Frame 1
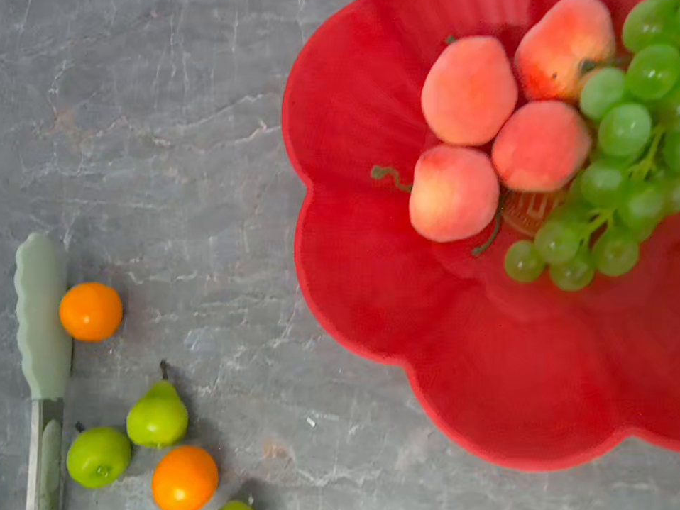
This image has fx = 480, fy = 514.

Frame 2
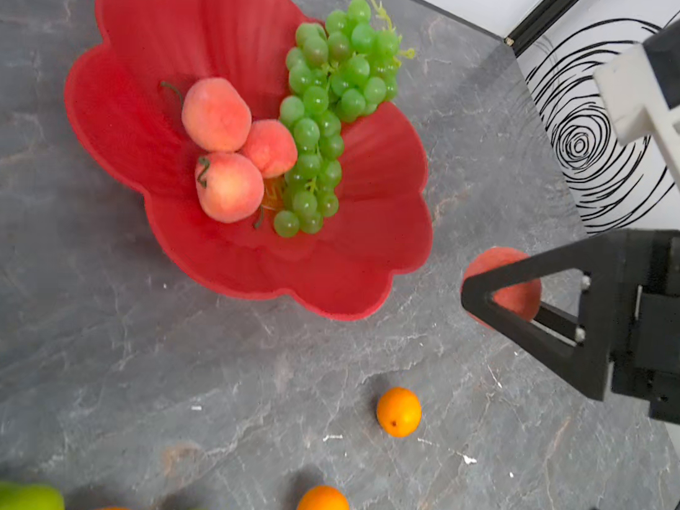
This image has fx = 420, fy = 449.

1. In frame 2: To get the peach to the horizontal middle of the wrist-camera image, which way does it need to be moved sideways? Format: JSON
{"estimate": "right"}
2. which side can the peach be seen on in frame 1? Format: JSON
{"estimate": "right"}
